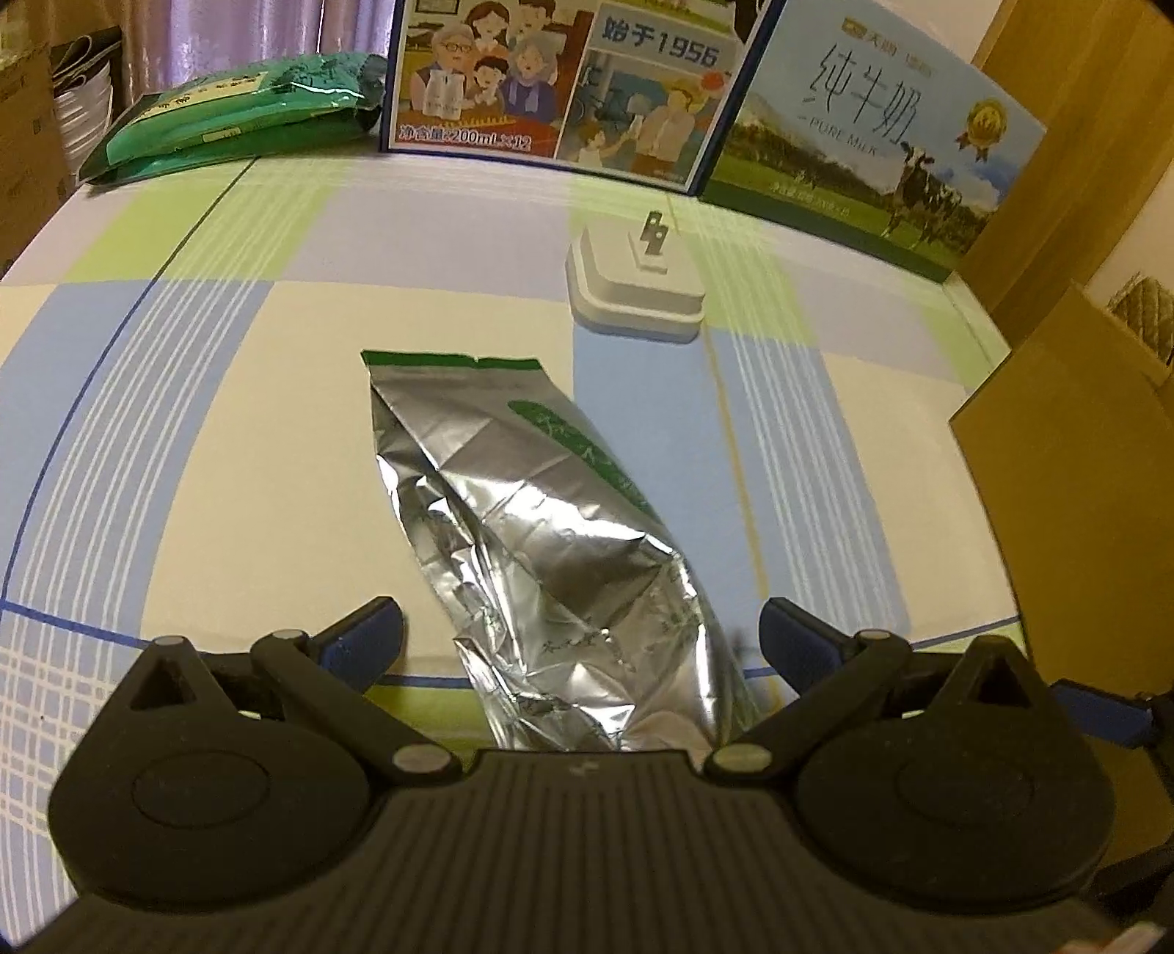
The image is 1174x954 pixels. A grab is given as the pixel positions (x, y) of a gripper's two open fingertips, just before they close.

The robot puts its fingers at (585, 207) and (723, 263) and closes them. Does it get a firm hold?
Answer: No

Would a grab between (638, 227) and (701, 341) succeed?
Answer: Yes

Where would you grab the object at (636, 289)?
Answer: [[561, 261], [709, 288]]

